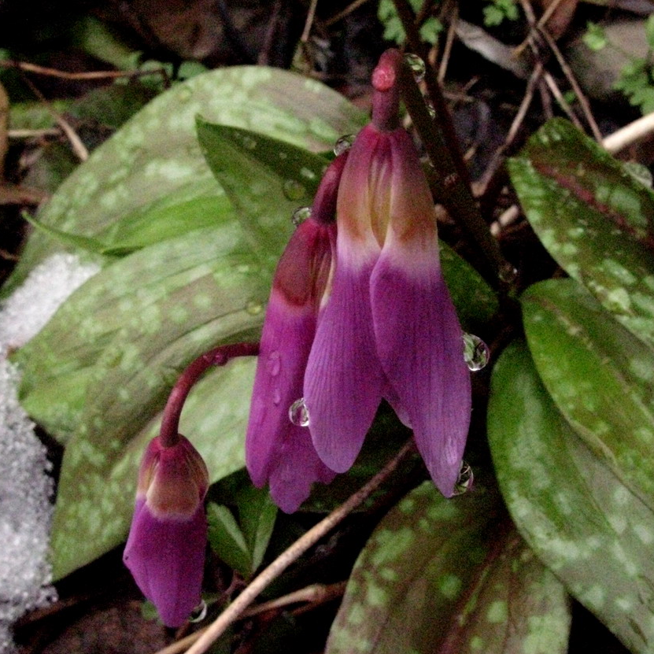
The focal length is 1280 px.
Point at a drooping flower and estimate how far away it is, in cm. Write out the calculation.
Position in the image: (389, 304)
Endpoints: (382, 56), (445, 493)
Span in the image = sqrt((445 - 382)^2 + (493 - 56)^2) = 442 px
Actual span ≈ 3.7 cm
Distance from the camera = focal length * actual span / span in the image = 1280 * 3.7 / 442 = 10.7 cm
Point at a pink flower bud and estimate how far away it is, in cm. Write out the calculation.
Position in the image: (170, 530)
Endpoints: (168, 626), (178, 437)
Span in the image = sqrt((178 - 168)^2 + (626 - 437)^2) = 189 px
Actual span ≈ 1.8 cm
Distance from the camera = focal length * actual span / span in the image = 1280 * 1.8 / 189 = 12.2 cm
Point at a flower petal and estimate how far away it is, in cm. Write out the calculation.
Position in the image: (286, 345)
Endpoints: (255, 484), (314, 222)
Span in the image = sqrt((314 - 255)^2 + (484 - 222)^2) = 269 px
Actual span ≈ 2.4 cm
Distance from the camera = focal length * actual span / span in the image = 1280 * 2.4 / 269 = 11.4 cm
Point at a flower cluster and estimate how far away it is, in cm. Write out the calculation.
Position in the image: (324, 356)
Endpoints: (163, 620), (403, 61)
Span in the image = sqrt((403 - 163)^2 + (620 - 61)^2) = 608 px
Actual span ≈ 5.2 cm
Distance from the camera = focal length * actual span / span in the image = 1280 * 5.2 / 608 = 10.9 cm
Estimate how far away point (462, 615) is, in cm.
13.6
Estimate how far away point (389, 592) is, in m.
0.14
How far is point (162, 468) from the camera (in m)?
0.12
